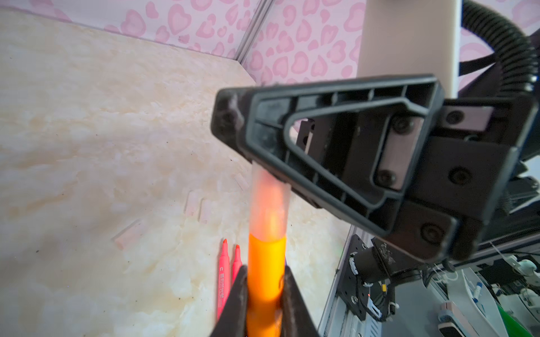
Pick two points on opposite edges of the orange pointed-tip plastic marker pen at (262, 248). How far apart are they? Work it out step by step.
Real size ≈ 1.4 cm
Opposite edges: (248, 248), (284, 250)
Size in pixels = sqrt((284 - 248)^2 + (250 - 248)^2) = 36 px
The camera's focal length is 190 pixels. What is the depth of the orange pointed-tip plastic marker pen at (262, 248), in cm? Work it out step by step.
Distance from the camera = focal length * real size / size in pixels = 190 * 1.4 / 36 = 7.4 cm
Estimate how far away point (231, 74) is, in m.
0.673
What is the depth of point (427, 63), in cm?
9.2
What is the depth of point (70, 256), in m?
0.197
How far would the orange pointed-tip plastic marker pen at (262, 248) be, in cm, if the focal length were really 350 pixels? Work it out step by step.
Distance from the camera = focal length * real size / size in pixels = 350 * 1.4 / 36 = 13.6 cm
